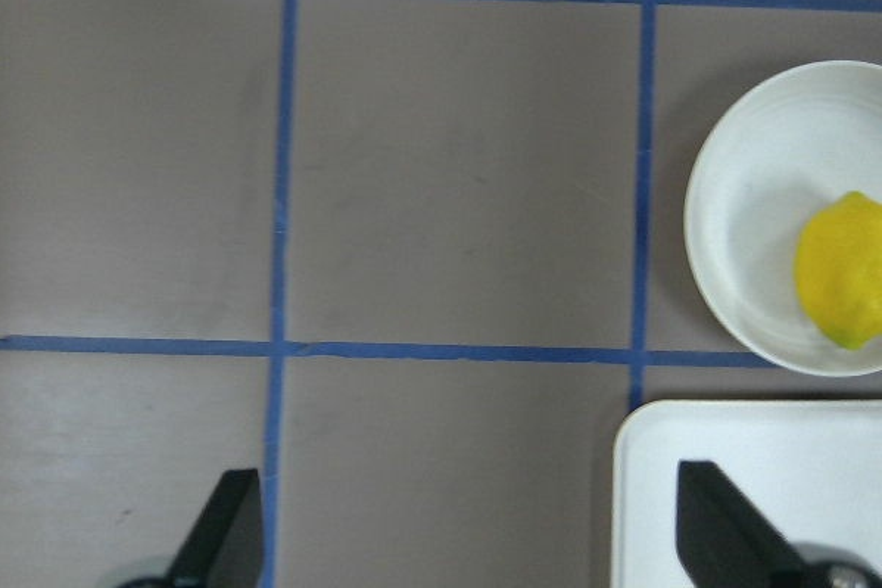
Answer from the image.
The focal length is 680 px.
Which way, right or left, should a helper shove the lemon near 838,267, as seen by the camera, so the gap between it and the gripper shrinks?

Left.

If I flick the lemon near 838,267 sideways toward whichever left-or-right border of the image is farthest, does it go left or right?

Left.

